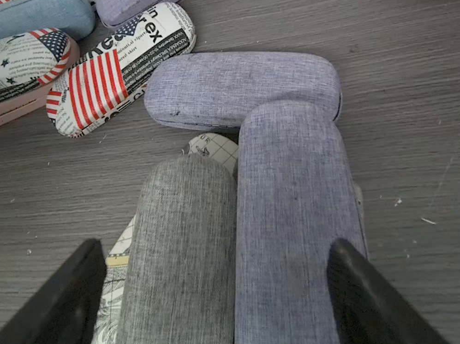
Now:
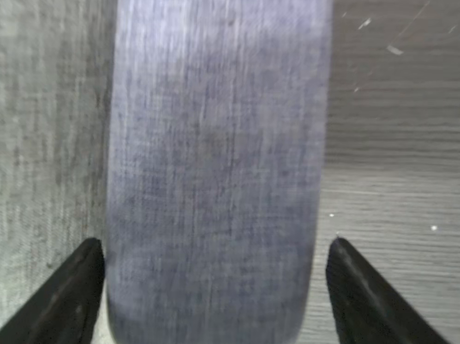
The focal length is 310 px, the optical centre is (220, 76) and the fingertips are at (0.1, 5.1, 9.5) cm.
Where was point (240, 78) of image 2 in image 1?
[305, 229]
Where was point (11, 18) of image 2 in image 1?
[189, 203]
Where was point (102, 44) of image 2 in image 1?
[228, 217]
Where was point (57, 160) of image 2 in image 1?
[203, 293]
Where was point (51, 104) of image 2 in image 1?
[203, 252]
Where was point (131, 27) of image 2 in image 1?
[245, 204]
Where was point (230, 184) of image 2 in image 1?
[309, 299]
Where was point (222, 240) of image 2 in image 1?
out of view
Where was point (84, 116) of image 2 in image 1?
[218, 262]
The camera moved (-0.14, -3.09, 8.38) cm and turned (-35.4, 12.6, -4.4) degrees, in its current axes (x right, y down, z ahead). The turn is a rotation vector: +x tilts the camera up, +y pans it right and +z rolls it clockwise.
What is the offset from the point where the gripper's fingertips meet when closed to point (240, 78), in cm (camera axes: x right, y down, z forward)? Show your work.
In image 1: (305, 229)
Lens distortion: small, but non-square pixels can throw off triangulation
Estimated depth ~ 8.1 cm
Right of the camera = (x - centre x) * depth / focal length = (240 - 220) * 8.1 / 310 = 0.5 cm
Down from the camera = (y - centre y) * depth / focal length = (78 - 76) * 8.1 / 310 = 0.1 cm
Offset = (right, down, depth) - fingertips = (0.5, 0.1, 8.1) - (0.1, 5.1, 9.5) = (0.4, -5.0, -1.4) cm
Would the fingertips close on that exact spot? no
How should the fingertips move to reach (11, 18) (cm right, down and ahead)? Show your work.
In image 1: (189, 203)
Lens distortion: small
With the camera's turn undone = (189, 203) rotated by (35.4, -12.6, 4.4) degrees = (116, -1)
Parallax in x = 116 - 11 = 105 px
Pixels from centre = 116 - 220 = -104 px
Depth = (focal length * move right - pixels from centre * move ahead) / parallax = (310 * (-0.14) - (-104) * 8.38) / 105 = (-43.4 - (-871.52)) / 105 = 828.12 / 105 = 7.9 cm
Right of the camera = (x - centre x) * depth / focal length = (11 - 220) * 7.9 / 310 = -5.3 cm
Down from the camera = (y - centre y) * depth / focal length = (18 - 76) * 7.9 / 310 = -1.5 cm
Offset = (right, down, depth) - fingertips = (-5.3, -1.5, 7.9) - (0.1, 5.1, 9.5) = (-5.4, -6.6, -1.6) cm
Would the fingertips close on that exact spot? no
